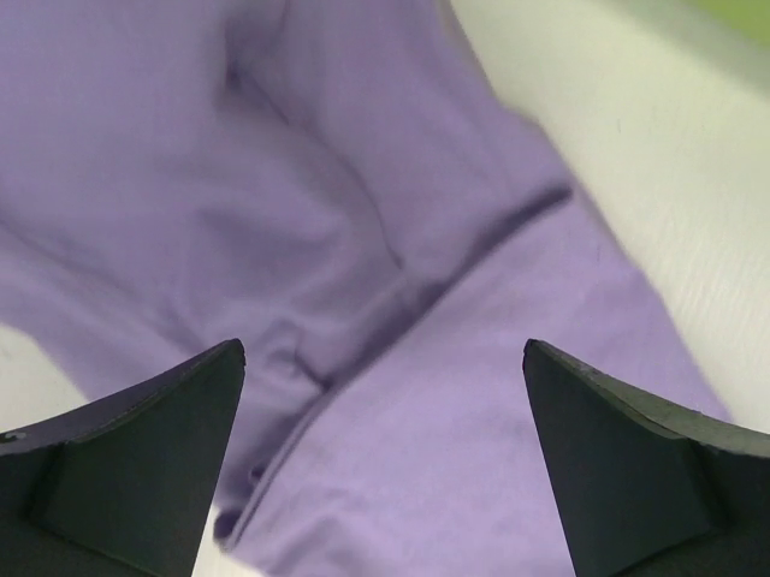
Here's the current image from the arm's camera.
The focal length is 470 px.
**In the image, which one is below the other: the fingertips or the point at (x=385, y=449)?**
In the image, the point at (x=385, y=449) is below the fingertips.

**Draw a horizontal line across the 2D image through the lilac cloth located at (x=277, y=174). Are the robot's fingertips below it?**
Yes.

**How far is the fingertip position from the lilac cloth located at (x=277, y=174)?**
Distance from the fingertips to the lilac cloth: 10.4 centimetres.

